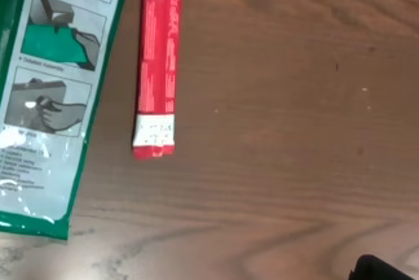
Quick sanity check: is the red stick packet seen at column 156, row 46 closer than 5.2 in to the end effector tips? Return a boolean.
False

